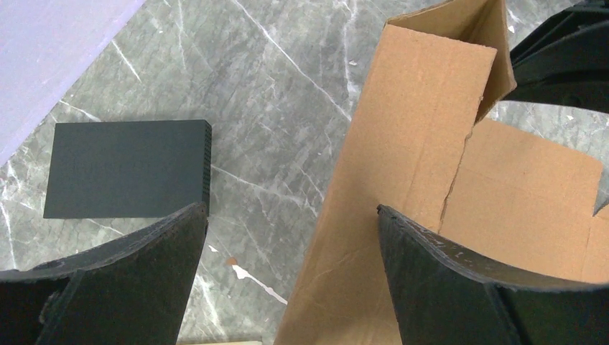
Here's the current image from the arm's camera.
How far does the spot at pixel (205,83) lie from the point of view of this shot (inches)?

14.0 in.

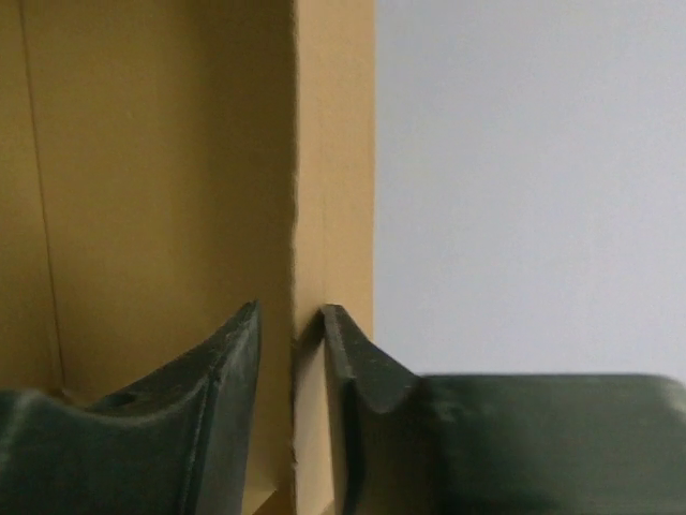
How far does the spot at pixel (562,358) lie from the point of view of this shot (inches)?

23.1 in.

